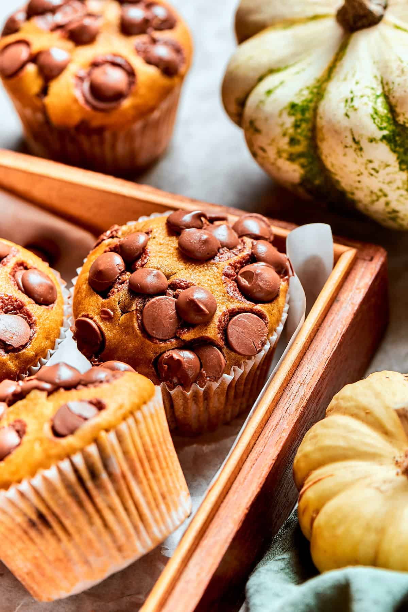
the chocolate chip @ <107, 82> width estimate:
2 cm.
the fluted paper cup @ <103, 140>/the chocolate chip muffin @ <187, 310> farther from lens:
The fluted paper cup.
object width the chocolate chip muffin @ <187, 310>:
7 cm.
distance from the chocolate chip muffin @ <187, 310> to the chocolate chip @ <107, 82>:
12 cm.
